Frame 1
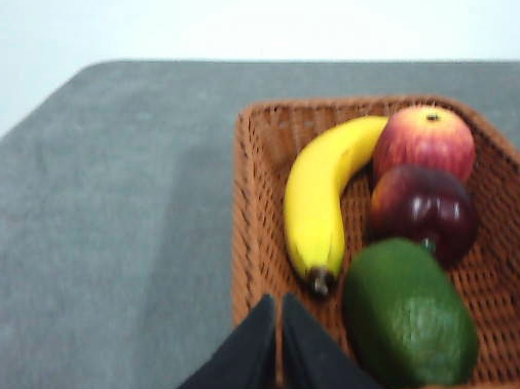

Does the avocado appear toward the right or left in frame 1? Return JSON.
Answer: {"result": "right"}
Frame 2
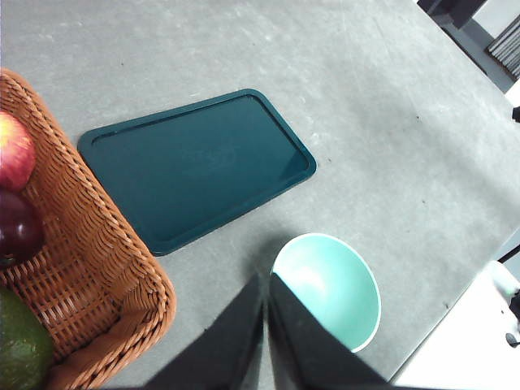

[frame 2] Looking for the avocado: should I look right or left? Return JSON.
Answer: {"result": "left"}
